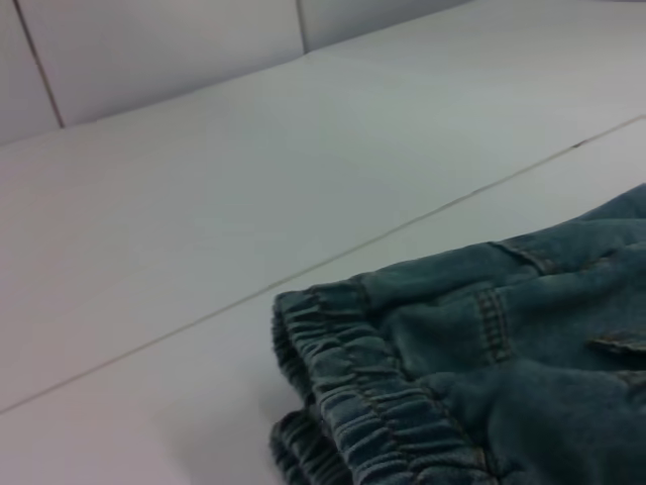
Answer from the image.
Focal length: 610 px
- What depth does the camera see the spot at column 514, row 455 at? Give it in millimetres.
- about 231mm
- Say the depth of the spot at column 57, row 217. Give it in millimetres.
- about 560mm
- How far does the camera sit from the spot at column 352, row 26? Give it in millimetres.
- about 1050mm
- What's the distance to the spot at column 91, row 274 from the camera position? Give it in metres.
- about 0.452m
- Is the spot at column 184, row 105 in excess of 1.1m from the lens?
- nope
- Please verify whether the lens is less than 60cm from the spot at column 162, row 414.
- yep
